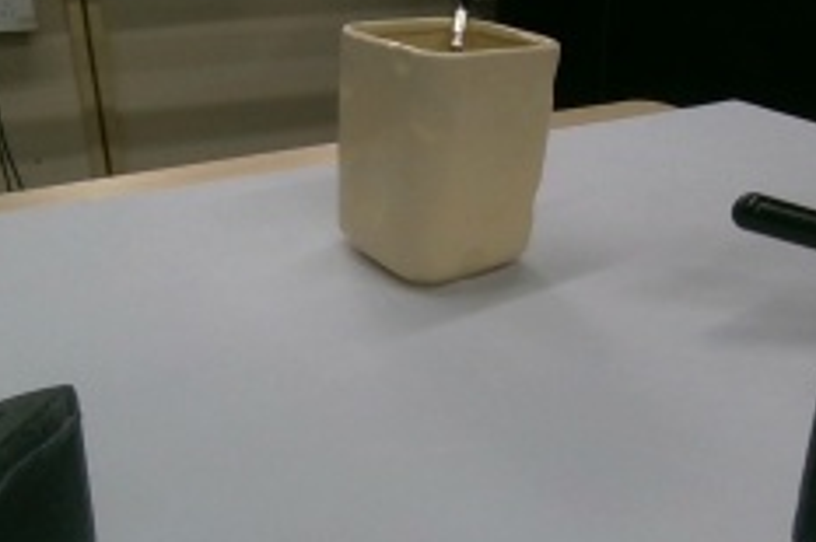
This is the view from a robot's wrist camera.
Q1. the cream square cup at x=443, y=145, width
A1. 9.6 centimetres

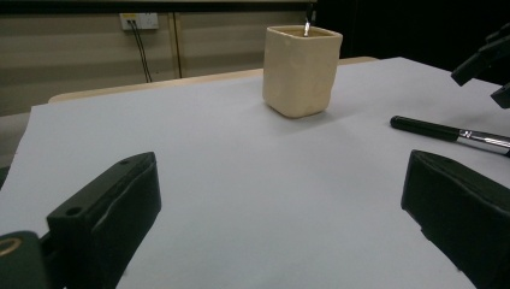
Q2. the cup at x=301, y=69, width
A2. 9.6 centimetres

